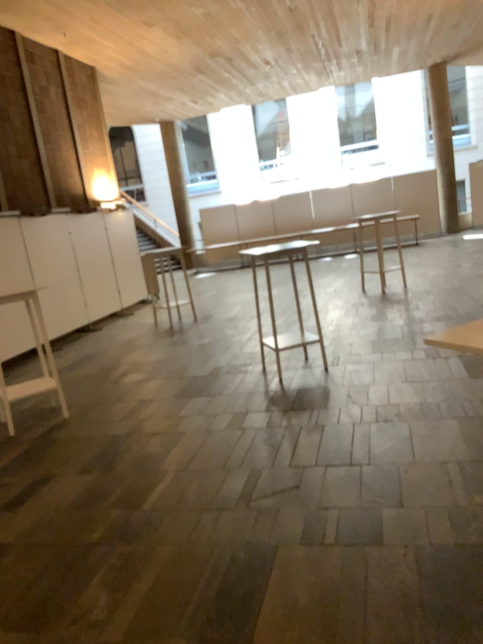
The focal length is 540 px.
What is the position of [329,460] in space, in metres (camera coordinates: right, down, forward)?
(0.54, 0.89, 3.30)

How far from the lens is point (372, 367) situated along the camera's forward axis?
15.8 ft

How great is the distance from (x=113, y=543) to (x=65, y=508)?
59 centimetres

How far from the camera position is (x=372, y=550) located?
7.78 feet

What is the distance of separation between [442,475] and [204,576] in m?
1.39

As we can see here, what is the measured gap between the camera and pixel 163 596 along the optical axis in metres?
2.30

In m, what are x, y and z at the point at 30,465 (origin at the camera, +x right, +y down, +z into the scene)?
(-1.51, 1.08, 3.89)

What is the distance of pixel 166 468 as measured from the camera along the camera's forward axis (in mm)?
3521

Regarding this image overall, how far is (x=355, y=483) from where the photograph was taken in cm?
298

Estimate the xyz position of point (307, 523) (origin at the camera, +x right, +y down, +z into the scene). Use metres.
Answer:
(0.33, 1.02, 2.66)

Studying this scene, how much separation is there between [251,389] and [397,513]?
2273mm

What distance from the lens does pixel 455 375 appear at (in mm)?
4395

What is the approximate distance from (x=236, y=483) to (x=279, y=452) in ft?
1.44

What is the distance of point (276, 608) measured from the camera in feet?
6.95

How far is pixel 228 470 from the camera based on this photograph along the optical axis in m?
3.36

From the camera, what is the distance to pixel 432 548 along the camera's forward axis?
2340 mm
